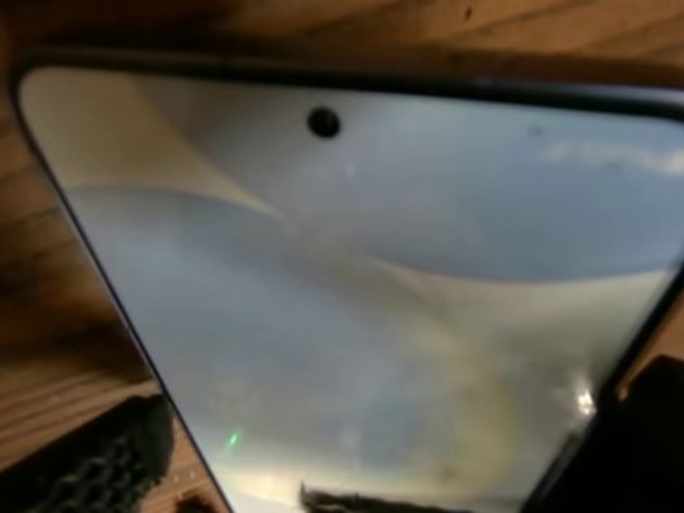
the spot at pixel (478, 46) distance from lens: 8.1cm
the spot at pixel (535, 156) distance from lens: 6.4cm
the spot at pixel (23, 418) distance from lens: 9.7cm
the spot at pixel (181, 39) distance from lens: 6.4cm
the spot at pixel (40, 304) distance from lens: 8.2cm
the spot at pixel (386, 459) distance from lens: 9.9cm
